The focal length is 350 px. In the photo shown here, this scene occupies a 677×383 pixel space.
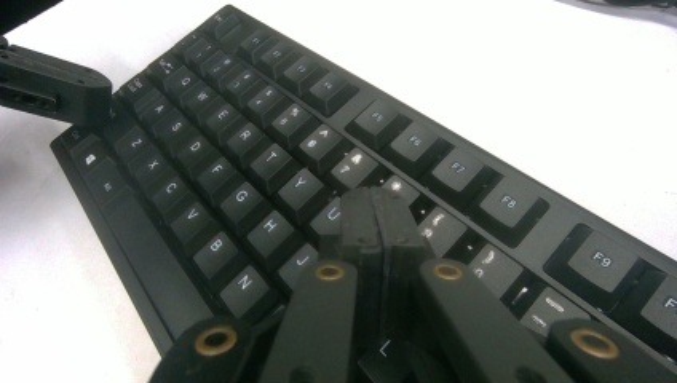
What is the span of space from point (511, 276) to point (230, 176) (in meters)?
0.106

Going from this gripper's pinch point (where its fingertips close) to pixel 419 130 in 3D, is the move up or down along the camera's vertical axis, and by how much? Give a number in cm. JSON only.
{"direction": "up", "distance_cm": 2.9}

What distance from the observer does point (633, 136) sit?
135 mm

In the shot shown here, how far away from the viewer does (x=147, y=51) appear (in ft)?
0.770

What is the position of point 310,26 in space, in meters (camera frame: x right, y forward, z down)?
(-0.017, 0.211, -0.101)

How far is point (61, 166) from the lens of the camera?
175 millimetres

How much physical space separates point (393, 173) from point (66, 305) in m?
0.152

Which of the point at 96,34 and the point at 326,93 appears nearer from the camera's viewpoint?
the point at 326,93

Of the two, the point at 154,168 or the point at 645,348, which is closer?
the point at 645,348

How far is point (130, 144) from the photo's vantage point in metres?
0.163

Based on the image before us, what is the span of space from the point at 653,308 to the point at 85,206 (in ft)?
0.686

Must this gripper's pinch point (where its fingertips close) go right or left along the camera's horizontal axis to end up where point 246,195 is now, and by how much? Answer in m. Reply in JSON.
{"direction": "left", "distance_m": 0.044}

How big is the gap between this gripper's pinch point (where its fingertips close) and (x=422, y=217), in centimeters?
1.9

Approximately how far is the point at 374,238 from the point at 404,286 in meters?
0.012

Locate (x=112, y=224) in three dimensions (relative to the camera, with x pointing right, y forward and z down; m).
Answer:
(-0.094, 0.144, 0.014)

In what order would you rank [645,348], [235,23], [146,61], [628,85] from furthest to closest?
[146,61], [235,23], [628,85], [645,348]

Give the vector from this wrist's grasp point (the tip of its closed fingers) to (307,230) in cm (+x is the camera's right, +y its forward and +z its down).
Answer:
(-2.0, 1.0, 0.7)

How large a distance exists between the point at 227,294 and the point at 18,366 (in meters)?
0.104

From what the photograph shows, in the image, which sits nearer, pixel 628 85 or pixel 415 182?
pixel 415 182

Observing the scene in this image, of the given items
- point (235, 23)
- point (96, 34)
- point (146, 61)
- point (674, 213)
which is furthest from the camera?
point (96, 34)

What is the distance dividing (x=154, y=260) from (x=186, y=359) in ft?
0.304

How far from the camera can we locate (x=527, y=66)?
0.162 meters

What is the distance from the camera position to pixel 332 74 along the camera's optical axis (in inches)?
6.00

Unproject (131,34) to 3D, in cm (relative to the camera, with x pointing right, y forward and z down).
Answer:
(-15.0, 25.0, -11.4)

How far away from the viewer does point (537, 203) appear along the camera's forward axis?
107mm

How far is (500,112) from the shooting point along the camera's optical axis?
0.153 metres

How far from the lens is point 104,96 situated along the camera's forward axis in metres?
0.169
